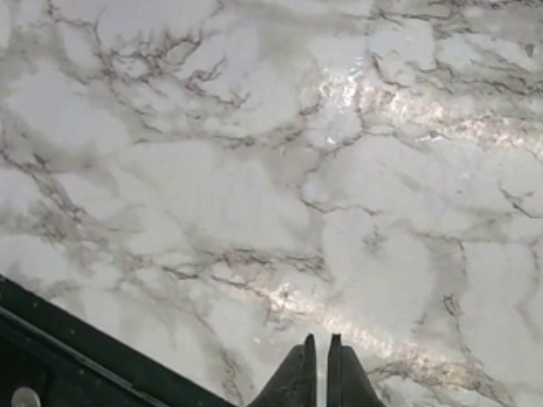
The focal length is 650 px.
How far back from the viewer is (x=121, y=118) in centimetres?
50.0

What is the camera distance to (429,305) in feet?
1.244

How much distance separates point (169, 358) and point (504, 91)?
0.289 m

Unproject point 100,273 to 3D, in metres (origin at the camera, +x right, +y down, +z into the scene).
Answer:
(-0.128, 0.054, 0.504)

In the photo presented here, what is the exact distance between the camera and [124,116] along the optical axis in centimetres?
49.9

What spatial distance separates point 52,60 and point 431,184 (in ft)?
1.045

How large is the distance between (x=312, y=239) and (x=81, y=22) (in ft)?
0.826

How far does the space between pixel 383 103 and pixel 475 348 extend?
0.519ft

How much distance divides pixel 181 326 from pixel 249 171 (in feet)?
0.397

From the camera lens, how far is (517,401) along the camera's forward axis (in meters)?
0.350

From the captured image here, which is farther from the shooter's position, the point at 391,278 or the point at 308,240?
the point at 308,240

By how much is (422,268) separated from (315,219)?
0.256 feet

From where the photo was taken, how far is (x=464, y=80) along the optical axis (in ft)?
1.238

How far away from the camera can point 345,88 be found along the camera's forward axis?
41.4 centimetres

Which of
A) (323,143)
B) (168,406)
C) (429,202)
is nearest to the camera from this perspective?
(429,202)

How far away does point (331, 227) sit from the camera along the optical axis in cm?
41.3

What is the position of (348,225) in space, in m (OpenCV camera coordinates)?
(0.049, 0.014, 0.408)

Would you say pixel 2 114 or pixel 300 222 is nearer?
pixel 300 222

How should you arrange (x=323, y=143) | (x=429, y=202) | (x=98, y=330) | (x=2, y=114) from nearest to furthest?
(x=429, y=202) < (x=323, y=143) < (x=98, y=330) < (x=2, y=114)

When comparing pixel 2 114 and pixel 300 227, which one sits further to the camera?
pixel 2 114

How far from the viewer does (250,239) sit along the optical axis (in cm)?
44.2

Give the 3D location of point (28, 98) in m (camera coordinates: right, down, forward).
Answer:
(-0.189, -0.081, 0.546)

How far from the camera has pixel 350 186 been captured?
1.342 ft
